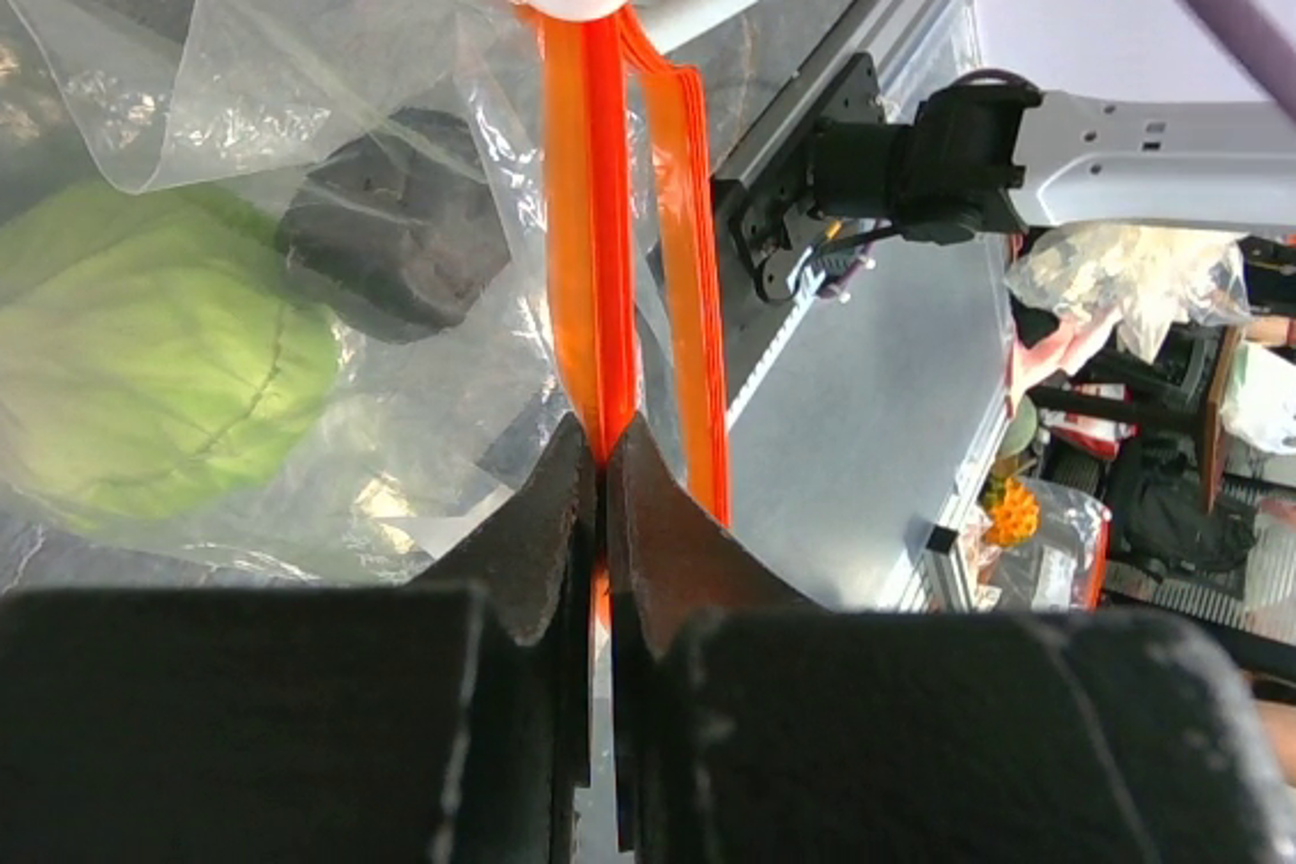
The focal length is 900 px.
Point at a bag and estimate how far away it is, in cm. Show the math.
Pixel: (1267, 382)
Edges: (1260, 448), (1286, 359)
Size in pixels = √((1286 - 1260)² + (448 - 359)²) = 93 px
Physical size ≈ 28.2 cm
Distance = focal length × physical size / size in pixels = 900 × 28.2 / 93 = 272.9 cm
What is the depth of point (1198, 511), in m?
3.328
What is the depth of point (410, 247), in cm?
36.7
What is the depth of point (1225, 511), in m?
3.339
